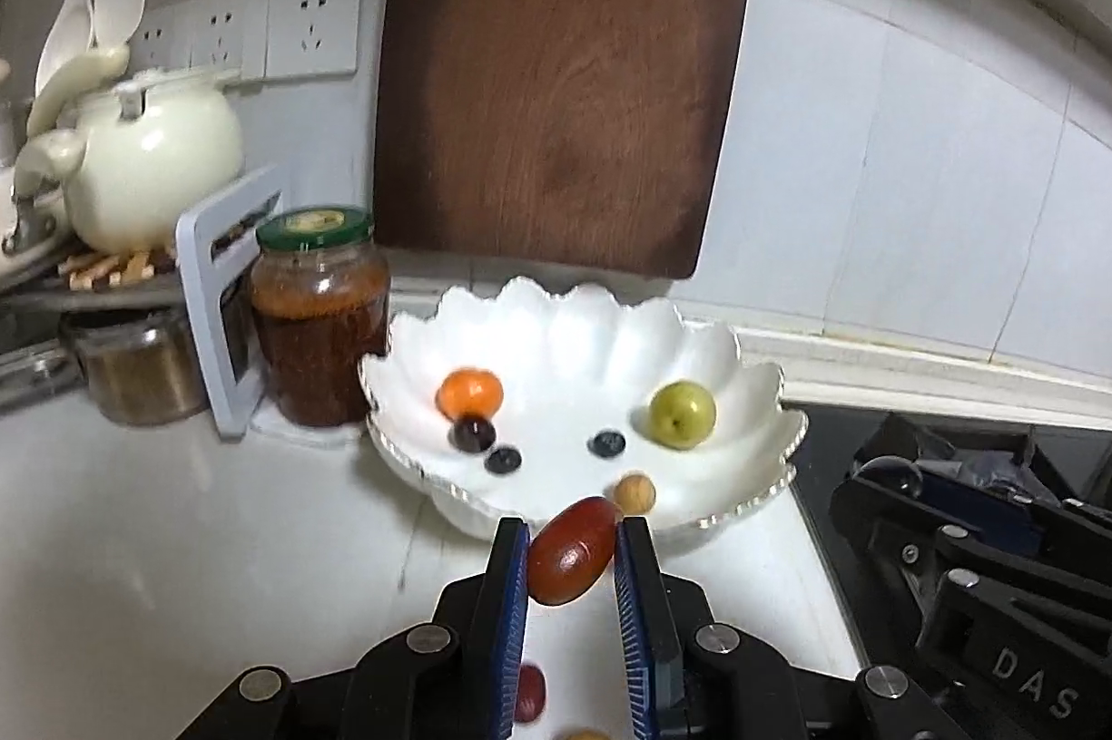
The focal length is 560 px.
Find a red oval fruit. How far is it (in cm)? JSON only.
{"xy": [569, 562], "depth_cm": 11.5}
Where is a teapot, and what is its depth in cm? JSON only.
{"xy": [152, 164], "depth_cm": 27.4}
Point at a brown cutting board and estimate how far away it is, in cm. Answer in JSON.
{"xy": [567, 46], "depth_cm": 35.3}
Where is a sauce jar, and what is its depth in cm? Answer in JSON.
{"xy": [319, 318], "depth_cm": 32.8}
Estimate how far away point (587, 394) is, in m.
0.448
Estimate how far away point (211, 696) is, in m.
0.199
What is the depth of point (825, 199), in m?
0.443
